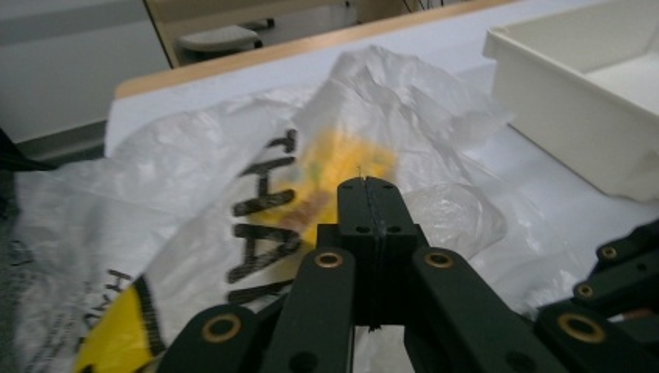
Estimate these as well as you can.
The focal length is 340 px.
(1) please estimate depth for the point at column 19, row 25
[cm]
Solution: around 107.0 cm
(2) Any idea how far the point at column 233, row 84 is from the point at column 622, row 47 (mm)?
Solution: around 477 mm
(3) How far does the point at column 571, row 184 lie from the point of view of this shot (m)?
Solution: around 0.280 m
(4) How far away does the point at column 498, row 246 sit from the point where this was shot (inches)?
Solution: around 9.5 in
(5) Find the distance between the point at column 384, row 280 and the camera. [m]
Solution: around 0.080 m
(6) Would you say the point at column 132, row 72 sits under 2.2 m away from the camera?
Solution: yes
